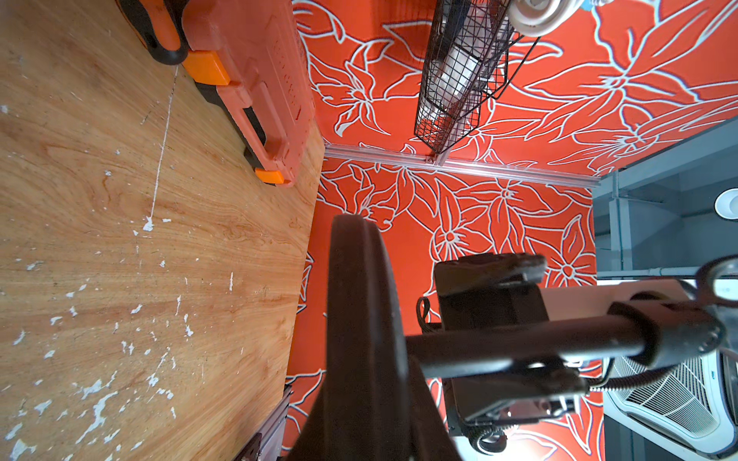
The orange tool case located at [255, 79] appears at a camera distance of 305 mm.
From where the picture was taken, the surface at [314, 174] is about 789 mm away.
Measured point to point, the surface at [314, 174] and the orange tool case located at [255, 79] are 486 mm apart.
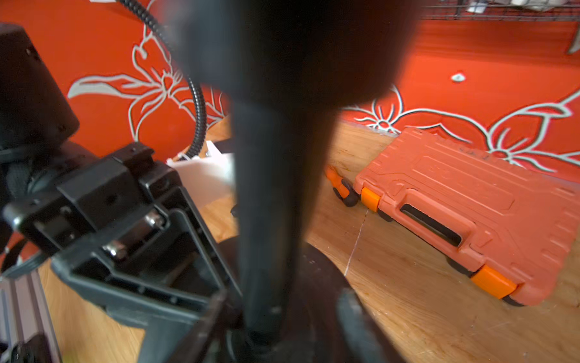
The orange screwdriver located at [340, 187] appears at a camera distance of 430 mm.
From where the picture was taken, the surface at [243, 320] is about 83 mm away.
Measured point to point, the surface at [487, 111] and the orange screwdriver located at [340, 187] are 310 mm apart.
